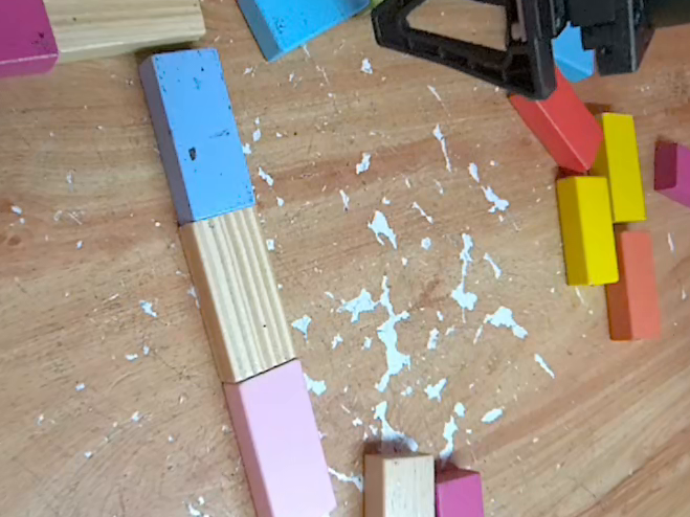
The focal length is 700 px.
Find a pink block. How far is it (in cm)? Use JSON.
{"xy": [267, 403], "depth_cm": 27.4}
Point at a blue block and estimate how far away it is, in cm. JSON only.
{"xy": [191, 107], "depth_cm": 26.8}
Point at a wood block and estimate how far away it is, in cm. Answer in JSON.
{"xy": [225, 242], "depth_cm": 27.1}
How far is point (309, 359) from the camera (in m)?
0.303
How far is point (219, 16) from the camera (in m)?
0.295
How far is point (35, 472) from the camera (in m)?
0.239
